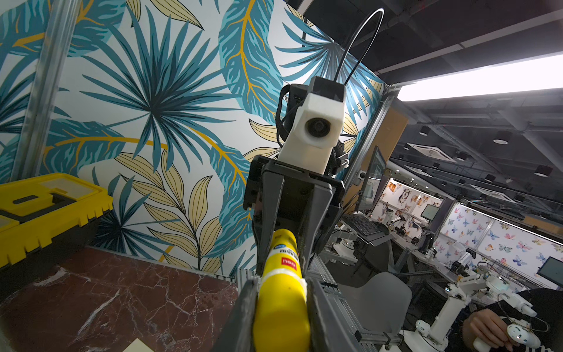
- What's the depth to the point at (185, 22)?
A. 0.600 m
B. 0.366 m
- A.
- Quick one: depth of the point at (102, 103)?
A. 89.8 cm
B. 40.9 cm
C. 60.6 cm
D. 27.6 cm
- C.
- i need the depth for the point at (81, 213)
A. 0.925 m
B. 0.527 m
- B.
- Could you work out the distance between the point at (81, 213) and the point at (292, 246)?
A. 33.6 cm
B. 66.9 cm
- B.
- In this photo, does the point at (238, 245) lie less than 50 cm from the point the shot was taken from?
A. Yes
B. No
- B.
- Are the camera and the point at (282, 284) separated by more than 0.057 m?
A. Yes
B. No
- A.
